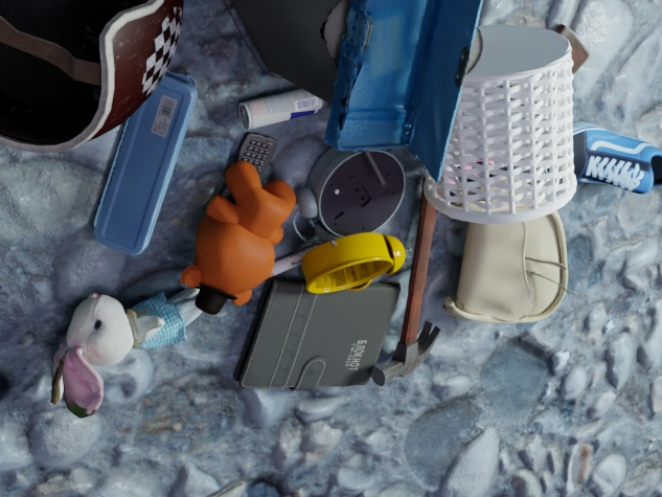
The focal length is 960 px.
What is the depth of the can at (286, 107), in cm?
111.3
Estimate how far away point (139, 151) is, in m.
1.031
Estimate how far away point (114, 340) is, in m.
1.046
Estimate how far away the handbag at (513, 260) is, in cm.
133.7
